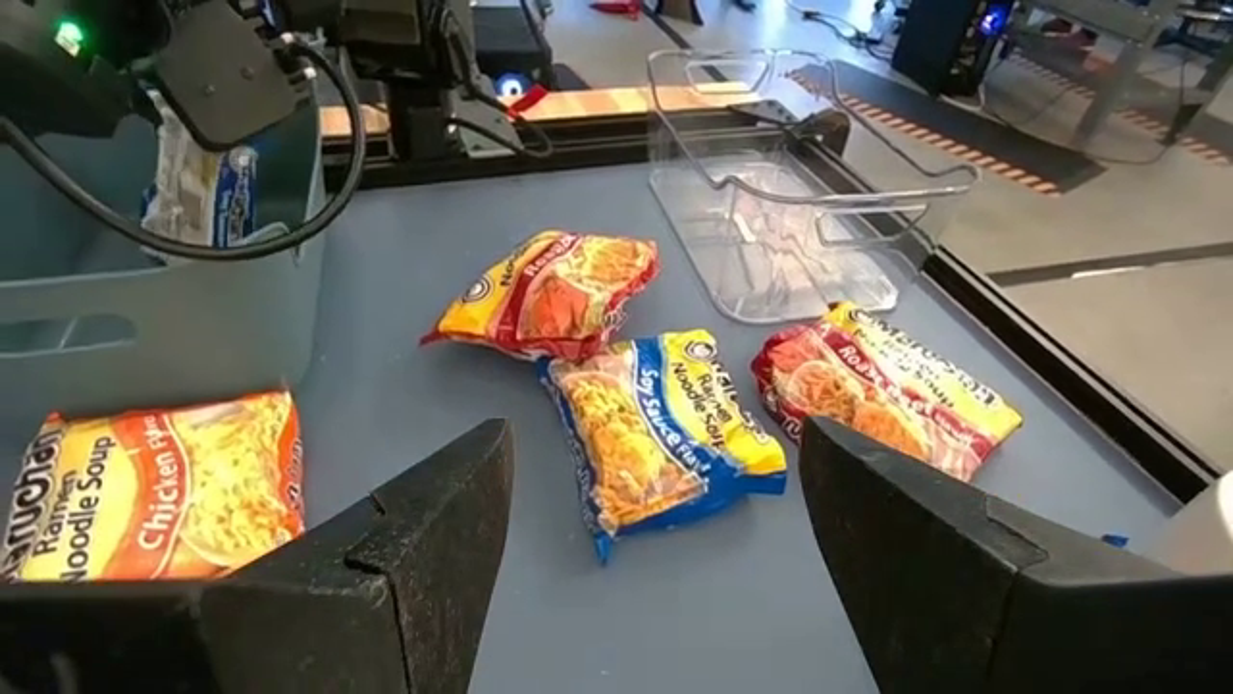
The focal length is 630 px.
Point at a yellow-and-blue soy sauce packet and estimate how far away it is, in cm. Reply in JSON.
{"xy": [675, 452], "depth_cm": 31.2}
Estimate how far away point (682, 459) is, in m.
0.309
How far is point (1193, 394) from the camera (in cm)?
162.9
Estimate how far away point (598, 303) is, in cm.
35.1
